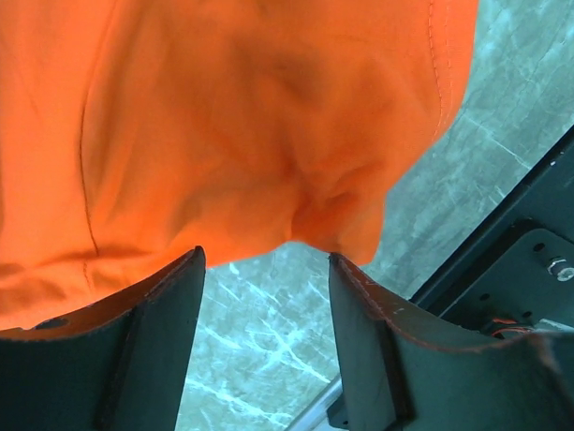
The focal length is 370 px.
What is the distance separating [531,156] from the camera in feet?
0.583

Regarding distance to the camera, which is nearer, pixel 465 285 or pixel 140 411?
pixel 140 411

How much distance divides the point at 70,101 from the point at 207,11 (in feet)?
0.202

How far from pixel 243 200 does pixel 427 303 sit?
0.135 meters

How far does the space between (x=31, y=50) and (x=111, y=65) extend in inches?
1.02

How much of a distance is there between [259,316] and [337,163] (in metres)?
0.105

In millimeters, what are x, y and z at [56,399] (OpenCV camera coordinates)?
(-36, 29, 57)

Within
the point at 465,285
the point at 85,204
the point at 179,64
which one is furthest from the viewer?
the point at 465,285

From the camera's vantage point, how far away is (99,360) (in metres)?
0.065

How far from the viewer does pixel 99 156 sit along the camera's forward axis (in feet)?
0.486

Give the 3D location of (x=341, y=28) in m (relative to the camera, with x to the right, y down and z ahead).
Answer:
(0.019, -0.067, 0.131)

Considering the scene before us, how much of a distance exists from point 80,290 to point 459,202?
19.2cm

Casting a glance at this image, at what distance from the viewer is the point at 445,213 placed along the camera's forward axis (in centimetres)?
19.0

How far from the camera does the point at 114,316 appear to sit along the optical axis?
3.14 inches

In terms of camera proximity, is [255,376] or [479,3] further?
[255,376]

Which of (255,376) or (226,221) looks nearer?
(226,221)

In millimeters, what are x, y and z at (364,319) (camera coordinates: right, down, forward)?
(19, 25, 88)

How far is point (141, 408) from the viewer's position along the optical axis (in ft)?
0.279

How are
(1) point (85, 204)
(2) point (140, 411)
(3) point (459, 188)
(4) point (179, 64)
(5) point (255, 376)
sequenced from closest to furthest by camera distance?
(2) point (140, 411) → (4) point (179, 64) → (1) point (85, 204) → (3) point (459, 188) → (5) point (255, 376)

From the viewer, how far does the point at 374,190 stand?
162 millimetres

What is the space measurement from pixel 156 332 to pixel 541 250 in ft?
0.674

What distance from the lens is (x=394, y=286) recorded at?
0.215m

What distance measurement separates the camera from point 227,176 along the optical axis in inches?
6.28
